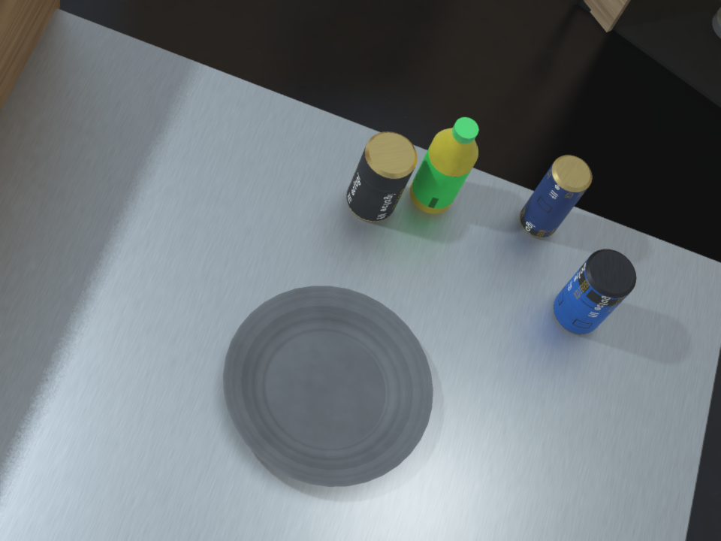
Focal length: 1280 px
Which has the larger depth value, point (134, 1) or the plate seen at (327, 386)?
Point (134, 1)

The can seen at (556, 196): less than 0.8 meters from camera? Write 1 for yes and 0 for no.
0

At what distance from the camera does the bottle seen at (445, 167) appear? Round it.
Approx. 1.6 meters

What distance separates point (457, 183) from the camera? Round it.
Approx. 1.6 meters

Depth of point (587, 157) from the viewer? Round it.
Approx. 2.7 meters

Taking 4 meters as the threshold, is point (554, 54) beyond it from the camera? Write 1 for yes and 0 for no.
0

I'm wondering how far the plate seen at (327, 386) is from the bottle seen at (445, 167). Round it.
Approx. 0.3 meters

